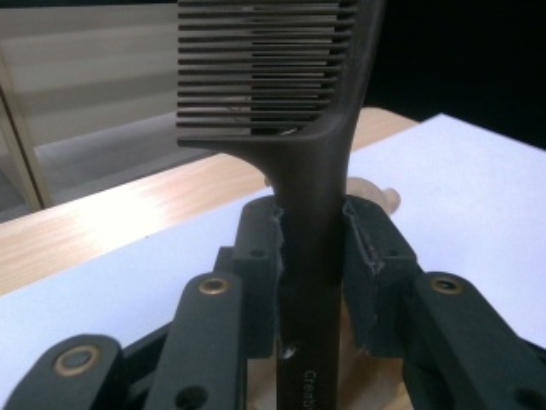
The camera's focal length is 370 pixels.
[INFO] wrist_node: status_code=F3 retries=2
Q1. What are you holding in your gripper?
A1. A dark comb

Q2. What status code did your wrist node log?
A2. F3

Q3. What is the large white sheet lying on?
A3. The white sheet is lying on a light wooden-looking table.

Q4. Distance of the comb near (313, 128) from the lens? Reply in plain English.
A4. The camera is separated from the comb near (313, 128) by 84 mm.

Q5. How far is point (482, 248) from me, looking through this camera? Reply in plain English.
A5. The distance from the camera to point (482, 248) is 257 mm.

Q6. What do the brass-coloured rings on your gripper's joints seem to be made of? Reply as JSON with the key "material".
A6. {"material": "metal"}

